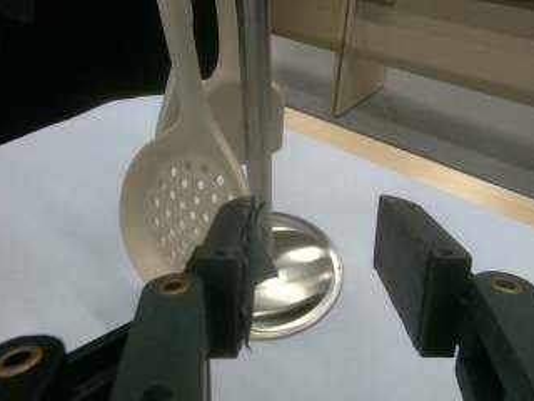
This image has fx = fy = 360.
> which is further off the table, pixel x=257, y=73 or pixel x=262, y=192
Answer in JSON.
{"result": "pixel x=257, y=73"}
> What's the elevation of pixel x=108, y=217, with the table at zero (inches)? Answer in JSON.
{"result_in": 0.0}
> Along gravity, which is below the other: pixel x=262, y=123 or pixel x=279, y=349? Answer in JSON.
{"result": "pixel x=279, y=349"}
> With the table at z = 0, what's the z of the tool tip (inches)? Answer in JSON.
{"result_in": 7.5}
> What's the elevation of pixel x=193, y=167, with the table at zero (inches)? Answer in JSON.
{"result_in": 5.7}
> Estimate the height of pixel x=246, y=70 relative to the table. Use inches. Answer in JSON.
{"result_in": 7.3}
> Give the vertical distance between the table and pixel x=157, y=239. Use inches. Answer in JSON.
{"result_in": 3.6}
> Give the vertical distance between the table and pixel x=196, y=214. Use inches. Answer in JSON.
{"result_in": 4.7}
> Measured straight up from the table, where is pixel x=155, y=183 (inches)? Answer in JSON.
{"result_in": 4.9}
